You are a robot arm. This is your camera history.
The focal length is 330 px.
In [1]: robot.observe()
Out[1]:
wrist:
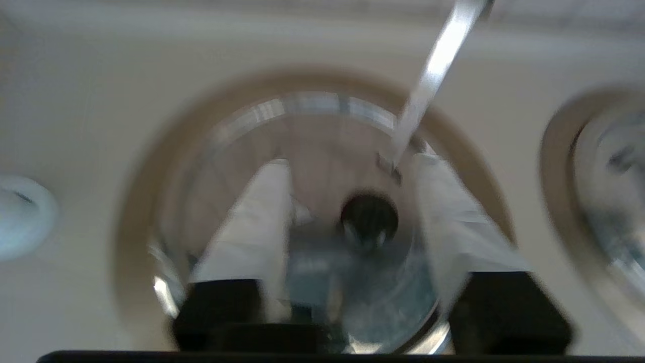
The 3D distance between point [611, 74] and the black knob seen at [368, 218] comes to 37 cm.
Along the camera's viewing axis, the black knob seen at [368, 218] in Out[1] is 24 cm out.
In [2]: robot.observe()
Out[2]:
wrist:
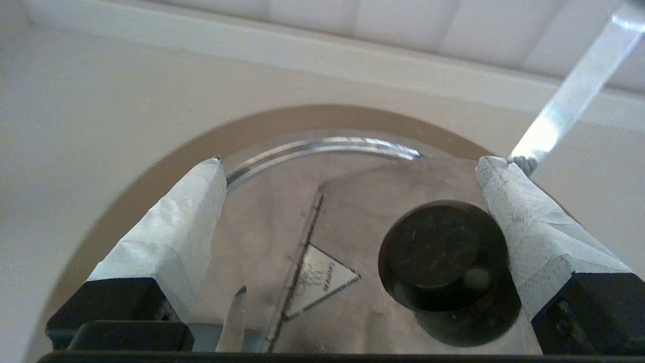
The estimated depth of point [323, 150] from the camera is 23 cm.
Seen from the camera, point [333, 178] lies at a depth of 22 cm.
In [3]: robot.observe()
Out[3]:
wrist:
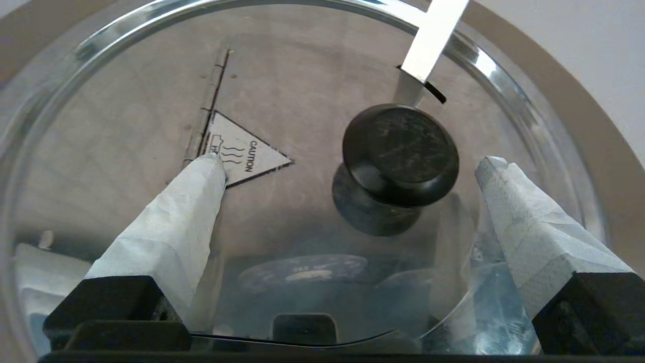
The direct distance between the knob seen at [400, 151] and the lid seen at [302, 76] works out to 7 cm.
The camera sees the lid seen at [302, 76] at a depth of 16 cm.
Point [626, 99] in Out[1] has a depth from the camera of 36 cm.
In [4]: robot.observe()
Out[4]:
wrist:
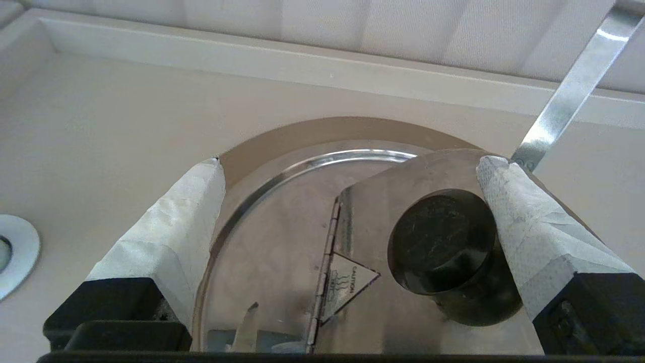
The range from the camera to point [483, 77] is 31 cm.
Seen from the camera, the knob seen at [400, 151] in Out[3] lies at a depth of 12 cm.
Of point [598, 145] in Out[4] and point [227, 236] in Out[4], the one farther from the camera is point [598, 145] in Out[4].
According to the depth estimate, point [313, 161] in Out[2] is 22 cm from the camera.
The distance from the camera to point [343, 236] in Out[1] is 27 cm.
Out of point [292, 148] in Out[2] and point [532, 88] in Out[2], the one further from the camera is point [532, 88] in Out[2].
